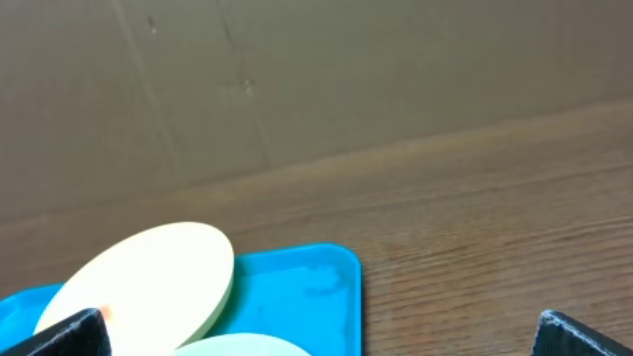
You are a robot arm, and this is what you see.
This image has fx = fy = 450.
1. What's farther from the viewpoint: the tray near (309,285) or the point at (578,110)?
the point at (578,110)
2. How far away from the viewer does the point at (419,21) sit (mm)?
about 554 millimeters
3. Can you tell how far the point at (22,247) is from the camera (mm)?
about 640 millimeters
4. How do the point at (598,52) and the point at (99,267) compare, which is closer to the camera?
the point at (99,267)
